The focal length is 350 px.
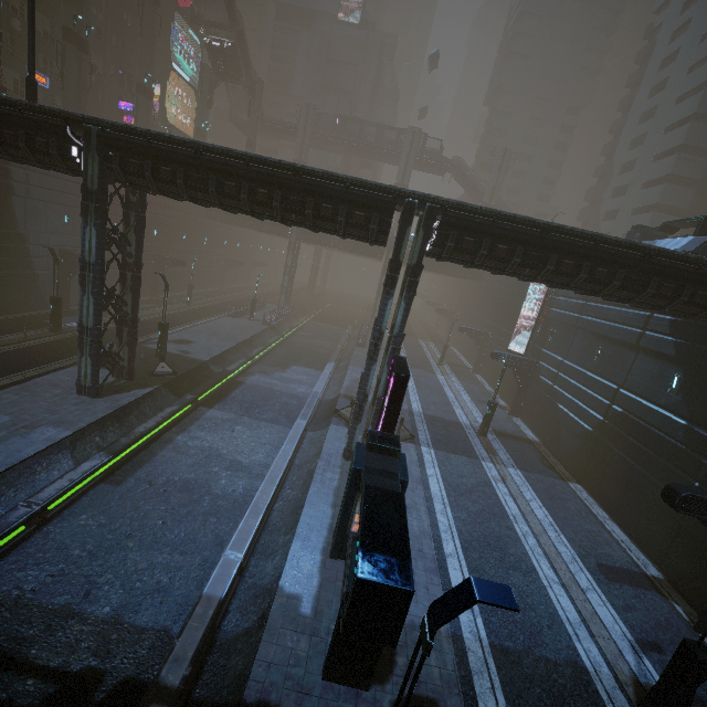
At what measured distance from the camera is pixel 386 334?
171 ft

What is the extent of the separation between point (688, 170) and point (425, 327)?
132 feet

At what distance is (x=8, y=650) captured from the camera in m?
8.24

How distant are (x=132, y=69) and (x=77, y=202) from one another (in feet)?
87.8

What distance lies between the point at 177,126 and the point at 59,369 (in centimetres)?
5116

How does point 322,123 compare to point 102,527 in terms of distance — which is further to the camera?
point 322,123

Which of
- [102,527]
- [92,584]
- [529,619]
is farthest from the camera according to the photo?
[102,527]

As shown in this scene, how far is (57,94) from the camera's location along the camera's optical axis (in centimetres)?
3653

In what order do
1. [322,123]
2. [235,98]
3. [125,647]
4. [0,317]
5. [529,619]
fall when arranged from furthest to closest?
[322,123] → [235,98] → [0,317] → [529,619] → [125,647]

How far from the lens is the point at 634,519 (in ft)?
53.4

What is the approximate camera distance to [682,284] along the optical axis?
14.2 m

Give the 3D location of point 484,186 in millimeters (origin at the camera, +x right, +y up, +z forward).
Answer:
(20946, 26779, 56562)

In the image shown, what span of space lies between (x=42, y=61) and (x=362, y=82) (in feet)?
161

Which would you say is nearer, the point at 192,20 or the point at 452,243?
the point at 452,243

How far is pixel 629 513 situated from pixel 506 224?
14.6 metres

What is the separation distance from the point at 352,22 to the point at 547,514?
81490 mm

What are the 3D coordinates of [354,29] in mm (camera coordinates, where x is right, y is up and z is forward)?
(99, 57926, 63156)

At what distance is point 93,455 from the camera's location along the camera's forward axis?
553 inches

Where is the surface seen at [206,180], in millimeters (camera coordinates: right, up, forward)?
(-5932, 6954, 14219)

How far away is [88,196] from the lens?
15062 mm

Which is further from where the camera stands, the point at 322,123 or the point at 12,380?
the point at 322,123

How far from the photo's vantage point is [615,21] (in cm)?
6038

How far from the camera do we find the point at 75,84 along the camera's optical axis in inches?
1218
